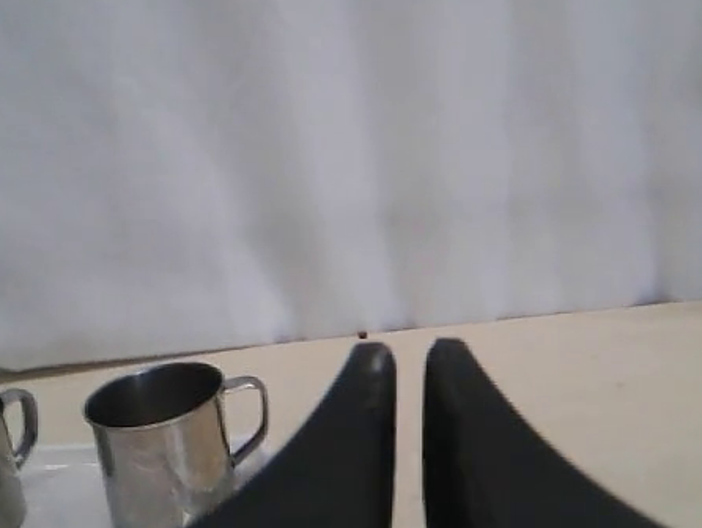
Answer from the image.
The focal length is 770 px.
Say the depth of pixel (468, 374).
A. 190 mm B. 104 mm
B

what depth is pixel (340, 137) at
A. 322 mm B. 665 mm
B

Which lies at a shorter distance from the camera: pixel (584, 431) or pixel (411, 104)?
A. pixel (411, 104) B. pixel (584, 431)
B

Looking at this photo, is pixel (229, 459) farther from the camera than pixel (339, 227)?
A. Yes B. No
B

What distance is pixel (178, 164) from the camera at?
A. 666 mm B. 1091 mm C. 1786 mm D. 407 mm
A

